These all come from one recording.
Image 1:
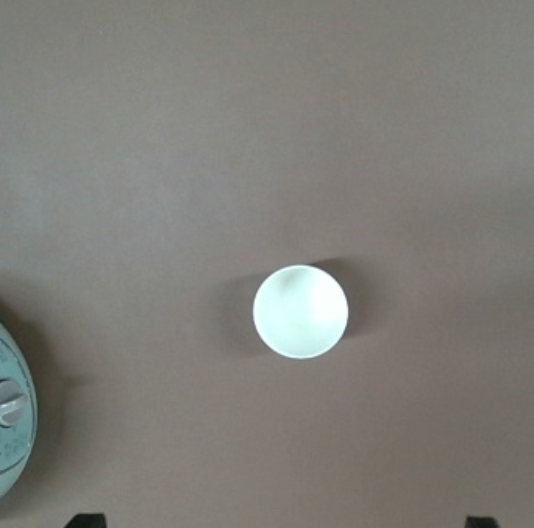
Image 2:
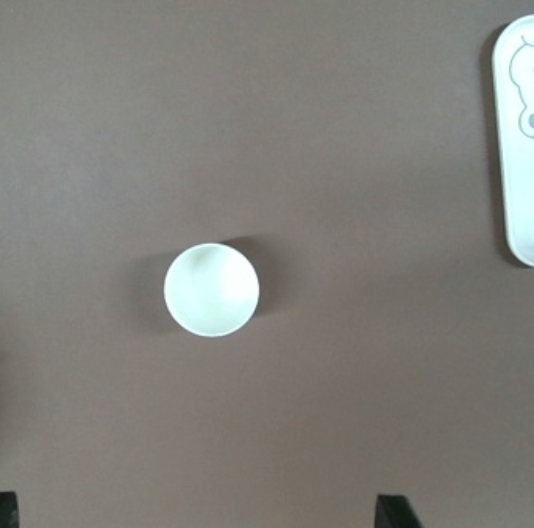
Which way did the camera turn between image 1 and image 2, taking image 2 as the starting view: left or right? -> left
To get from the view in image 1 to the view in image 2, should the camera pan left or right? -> right
